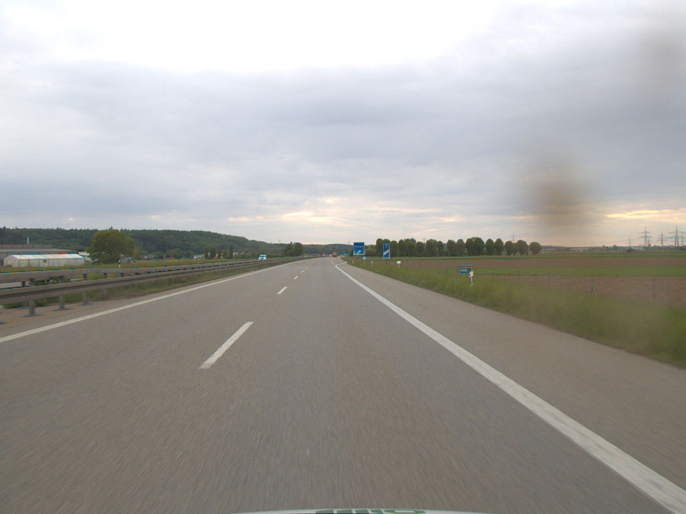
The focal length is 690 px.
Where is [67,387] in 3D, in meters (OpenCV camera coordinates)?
(-3.07, 1.39, 7.71)

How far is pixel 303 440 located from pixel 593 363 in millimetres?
5844

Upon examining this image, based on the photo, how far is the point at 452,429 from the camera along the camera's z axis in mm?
6120

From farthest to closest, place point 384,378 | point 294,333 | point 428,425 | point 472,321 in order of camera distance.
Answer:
point 472,321 → point 294,333 → point 384,378 → point 428,425

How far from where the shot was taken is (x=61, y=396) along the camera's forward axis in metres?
7.13

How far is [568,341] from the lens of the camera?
41.4 feet

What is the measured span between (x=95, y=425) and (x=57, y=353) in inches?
186

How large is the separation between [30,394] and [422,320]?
10.4 metres

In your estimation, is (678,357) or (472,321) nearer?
(678,357)

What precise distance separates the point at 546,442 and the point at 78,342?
27.3ft

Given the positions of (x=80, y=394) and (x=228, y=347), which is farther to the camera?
(x=228, y=347)

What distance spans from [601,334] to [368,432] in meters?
8.99

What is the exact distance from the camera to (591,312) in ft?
47.6

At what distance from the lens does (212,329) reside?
13.8 m

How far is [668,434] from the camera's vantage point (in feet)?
19.8

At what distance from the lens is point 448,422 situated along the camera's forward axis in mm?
6382

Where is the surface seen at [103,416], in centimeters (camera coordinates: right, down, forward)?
(-224, 142, 645)

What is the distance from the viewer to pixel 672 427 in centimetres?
631

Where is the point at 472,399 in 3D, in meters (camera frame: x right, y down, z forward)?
(1.37, 1.45, 7.39)

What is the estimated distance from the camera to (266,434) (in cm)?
584

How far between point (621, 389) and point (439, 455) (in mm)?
3697

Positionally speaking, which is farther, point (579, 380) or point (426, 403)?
point (579, 380)

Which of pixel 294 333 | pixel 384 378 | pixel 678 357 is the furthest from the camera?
pixel 294 333
